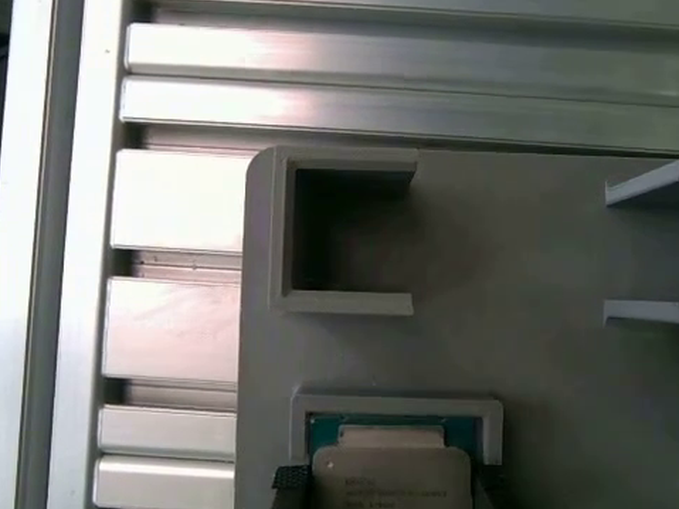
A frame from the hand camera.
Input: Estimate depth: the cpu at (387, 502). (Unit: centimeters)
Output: ~14.4 cm.
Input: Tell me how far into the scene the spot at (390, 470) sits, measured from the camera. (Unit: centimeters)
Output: ~14.5 cm.
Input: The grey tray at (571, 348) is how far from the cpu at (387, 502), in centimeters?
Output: ~7.0 cm.
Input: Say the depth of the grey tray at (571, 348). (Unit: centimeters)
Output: ~16.3 cm.
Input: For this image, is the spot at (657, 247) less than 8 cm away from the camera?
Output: No.
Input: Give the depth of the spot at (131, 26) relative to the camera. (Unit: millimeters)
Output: ~180 mm.
